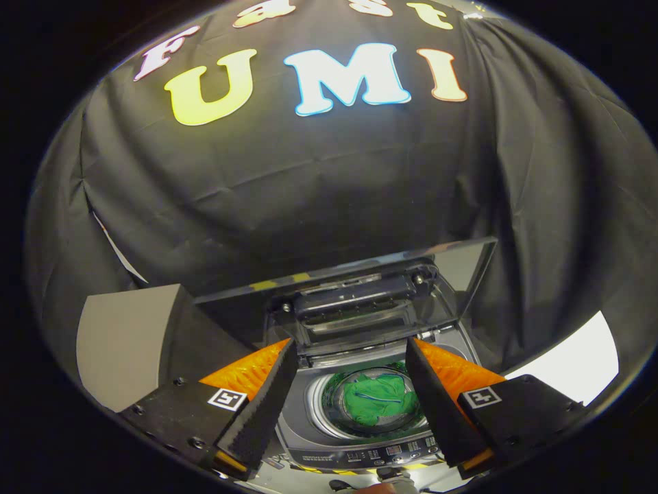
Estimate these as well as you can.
Q1. Pixel (519, 269) is how far from the camera?
A1. ~609 millimeters.

Q2. Which is the more distant of pixel (256, 275) and pixel (211, 157)?
A2. Pixel (256, 275).

Q3. Roughly how much farther back than pixel (364, 353) is pixel (205, 268)?
A3. ~515 millimeters.

Q4. What's the z-distance of pixel (484, 168) from the camera?
A4. ~669 millimeters.

